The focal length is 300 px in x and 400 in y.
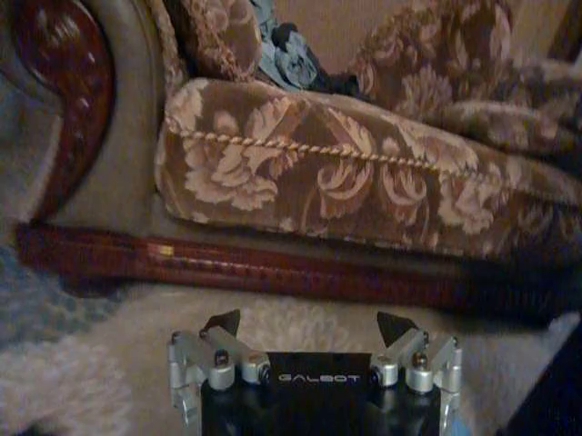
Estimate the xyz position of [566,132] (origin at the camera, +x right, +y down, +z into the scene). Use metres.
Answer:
(0.917, -0.227, 0.996)

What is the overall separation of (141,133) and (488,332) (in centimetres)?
124.7

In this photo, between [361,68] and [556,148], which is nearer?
[556,148]

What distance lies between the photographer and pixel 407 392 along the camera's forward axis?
124 millimetres

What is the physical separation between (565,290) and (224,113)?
1.32m

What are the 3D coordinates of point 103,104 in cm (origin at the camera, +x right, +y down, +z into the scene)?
(-38.2, -17.4, 58.4)

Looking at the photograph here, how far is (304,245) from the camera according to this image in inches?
32.18

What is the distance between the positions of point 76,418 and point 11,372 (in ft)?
0.53

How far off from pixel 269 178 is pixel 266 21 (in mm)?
758

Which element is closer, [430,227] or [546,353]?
[430,227]

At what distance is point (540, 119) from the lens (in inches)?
40.03

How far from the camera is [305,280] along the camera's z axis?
849 millimetres

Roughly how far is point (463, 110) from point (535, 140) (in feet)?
0.80

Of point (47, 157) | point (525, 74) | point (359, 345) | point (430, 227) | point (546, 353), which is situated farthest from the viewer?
point (525, 74)

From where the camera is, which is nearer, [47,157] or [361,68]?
[47,157]

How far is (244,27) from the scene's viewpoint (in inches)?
27.64

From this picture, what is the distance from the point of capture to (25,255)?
66.5 cm

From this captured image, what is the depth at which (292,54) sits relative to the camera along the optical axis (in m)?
1.11

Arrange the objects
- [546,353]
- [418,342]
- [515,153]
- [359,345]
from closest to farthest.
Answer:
[418,342]
[359,345]
[515,153]
[546,353]

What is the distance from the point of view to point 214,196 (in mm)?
618

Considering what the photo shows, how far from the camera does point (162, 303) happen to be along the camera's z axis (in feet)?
2.67

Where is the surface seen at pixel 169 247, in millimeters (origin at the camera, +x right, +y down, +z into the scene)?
(-313, 48, 734)

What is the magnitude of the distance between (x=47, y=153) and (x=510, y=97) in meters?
1.69
